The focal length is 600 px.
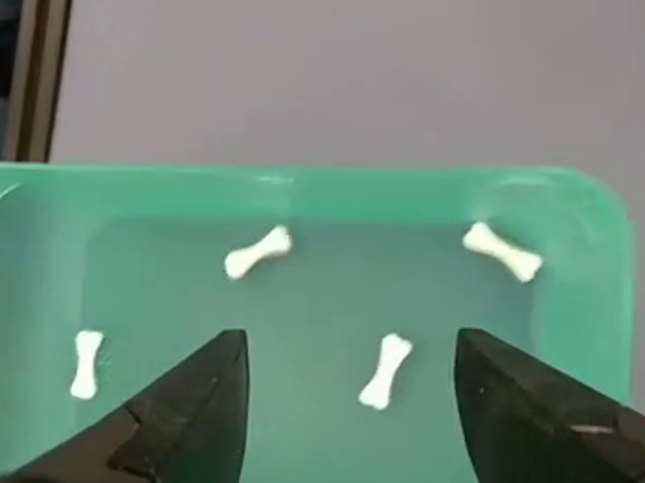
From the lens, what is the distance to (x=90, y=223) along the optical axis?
0.23m

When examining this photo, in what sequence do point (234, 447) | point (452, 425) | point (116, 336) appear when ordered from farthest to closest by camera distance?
point (116, 336) → point (452, 425) → point (234, 447)

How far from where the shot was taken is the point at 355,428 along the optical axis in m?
0.21

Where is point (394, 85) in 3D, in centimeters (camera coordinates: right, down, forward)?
(2.5, -5.5, 21.5)

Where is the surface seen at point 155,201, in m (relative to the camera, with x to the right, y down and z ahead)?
(-0.061, -0.015, 0.217)

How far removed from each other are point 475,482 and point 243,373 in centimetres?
14.0

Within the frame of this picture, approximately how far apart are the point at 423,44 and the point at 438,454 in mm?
142

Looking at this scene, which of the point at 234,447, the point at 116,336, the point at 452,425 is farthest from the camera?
the point at 116,336

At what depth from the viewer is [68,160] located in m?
0.24

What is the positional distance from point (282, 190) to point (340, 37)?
2.62 inches

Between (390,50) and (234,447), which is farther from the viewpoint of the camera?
(390,50)

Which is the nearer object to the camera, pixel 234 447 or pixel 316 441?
pixel 234 447

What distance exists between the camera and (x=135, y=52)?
23.6cm

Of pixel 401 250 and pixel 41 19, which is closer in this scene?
pixel 401 250

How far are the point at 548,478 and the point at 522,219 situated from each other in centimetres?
13.7

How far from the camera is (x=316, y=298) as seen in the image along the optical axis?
21.4 centimetres

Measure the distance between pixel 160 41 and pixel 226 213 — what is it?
75mm

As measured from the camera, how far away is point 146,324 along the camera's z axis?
8.83 inches

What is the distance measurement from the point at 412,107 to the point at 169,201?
9.3cm

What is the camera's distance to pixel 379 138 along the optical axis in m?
0.21

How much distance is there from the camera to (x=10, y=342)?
0.21 metres

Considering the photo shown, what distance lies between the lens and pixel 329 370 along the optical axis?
211 millimetres

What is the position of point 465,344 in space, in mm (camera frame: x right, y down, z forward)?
(25, 18, 105)
